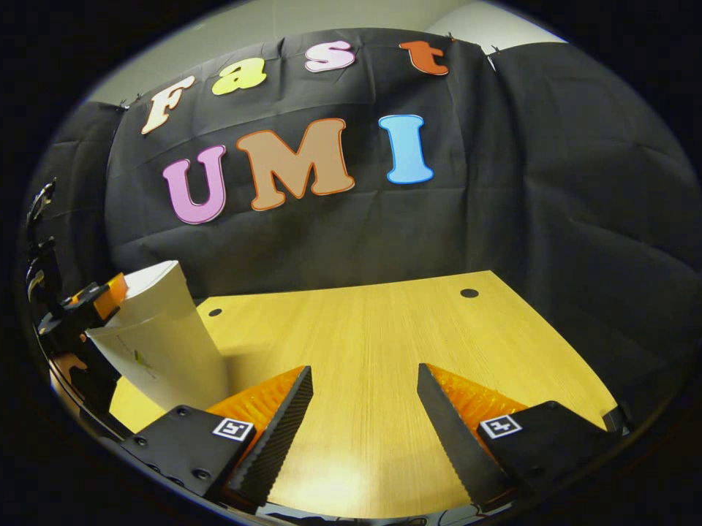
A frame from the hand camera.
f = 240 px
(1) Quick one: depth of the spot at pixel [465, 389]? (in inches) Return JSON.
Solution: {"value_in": 3.9}
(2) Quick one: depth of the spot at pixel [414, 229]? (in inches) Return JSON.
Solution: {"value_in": 29.0}
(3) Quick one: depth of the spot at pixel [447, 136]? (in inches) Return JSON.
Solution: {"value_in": 25.6}
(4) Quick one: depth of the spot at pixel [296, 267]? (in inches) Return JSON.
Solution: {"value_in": 30.4}
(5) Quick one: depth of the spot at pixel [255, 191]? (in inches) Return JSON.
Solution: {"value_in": 27.4}
